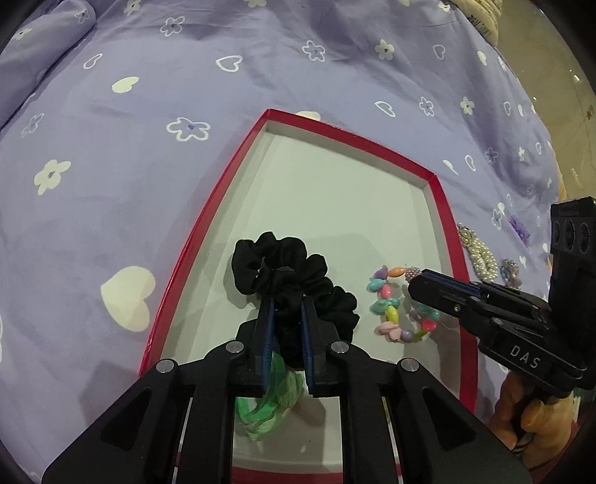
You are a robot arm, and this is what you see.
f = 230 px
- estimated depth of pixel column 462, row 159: 0.332 m
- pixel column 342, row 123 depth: 0.257 m
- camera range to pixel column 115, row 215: 0.125 m
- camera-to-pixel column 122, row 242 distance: 0.119 m
